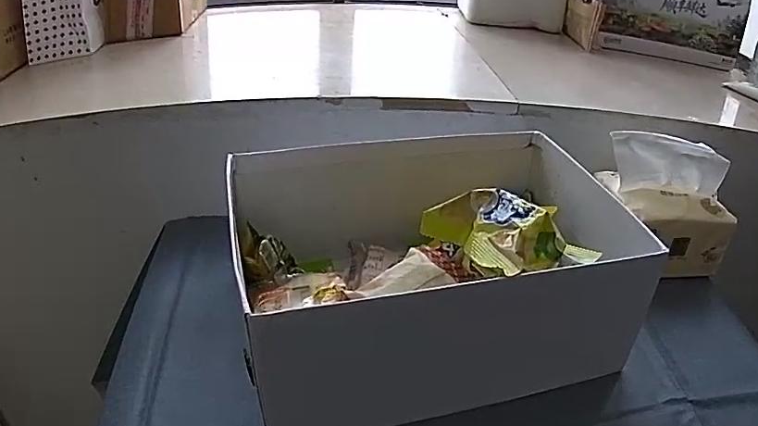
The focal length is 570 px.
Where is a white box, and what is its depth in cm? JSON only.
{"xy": [449, 340], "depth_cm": 34.9}
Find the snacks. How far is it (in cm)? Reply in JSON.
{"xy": [429, 257], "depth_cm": 40.0}
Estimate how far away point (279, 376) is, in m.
0.32
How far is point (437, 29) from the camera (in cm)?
79.5
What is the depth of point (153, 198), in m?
0.56
